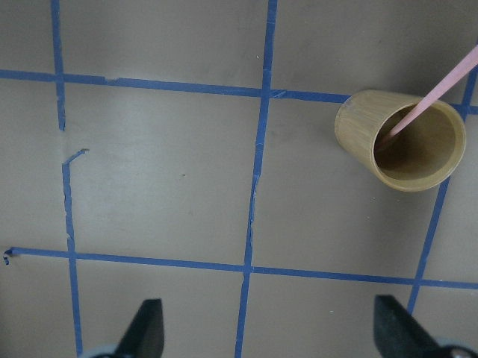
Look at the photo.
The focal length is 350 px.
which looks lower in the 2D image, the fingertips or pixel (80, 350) pixel (80, 350)
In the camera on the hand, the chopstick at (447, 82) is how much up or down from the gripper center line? 11.6 cm up
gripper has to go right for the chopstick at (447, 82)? yep
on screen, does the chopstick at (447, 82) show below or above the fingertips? above
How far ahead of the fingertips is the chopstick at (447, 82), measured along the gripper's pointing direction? about 9.8 cm
